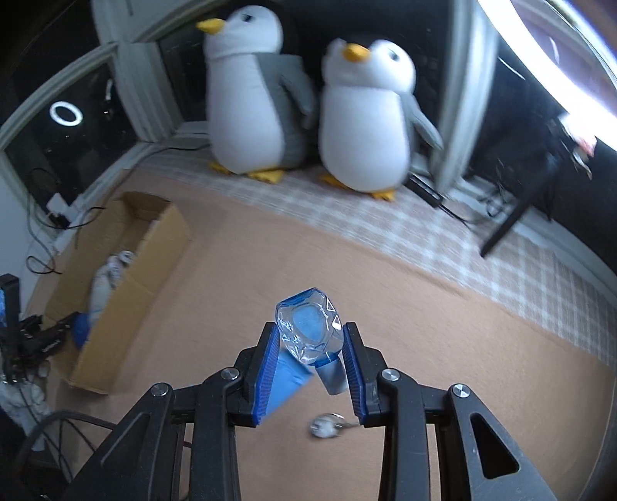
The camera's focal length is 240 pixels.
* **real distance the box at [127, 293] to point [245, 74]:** 29.8 cm
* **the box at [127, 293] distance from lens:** 20.3 cm
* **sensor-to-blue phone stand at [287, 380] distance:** 19.1 cm
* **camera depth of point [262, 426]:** 17.3 cm
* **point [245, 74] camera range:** 21.9 cm
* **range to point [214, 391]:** 6.3 cm
